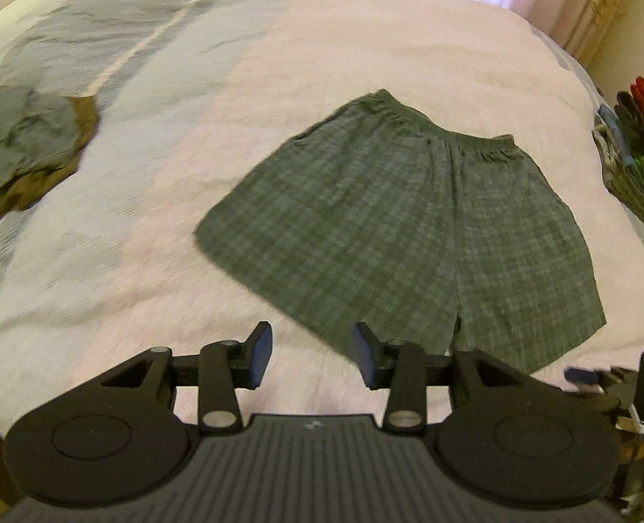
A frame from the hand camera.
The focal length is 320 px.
**depth from camera for pixel [519, 86]
Tell me briefly.**
Close to 57.5 centimetres.

**depth from camera for pixel [550, 294]
Tell me briefly.**
Close to 34.4 centimetres.

**depth from camera for pixel [389, 11]
Tell me briefly.**
Close to 66.6 centimetres.

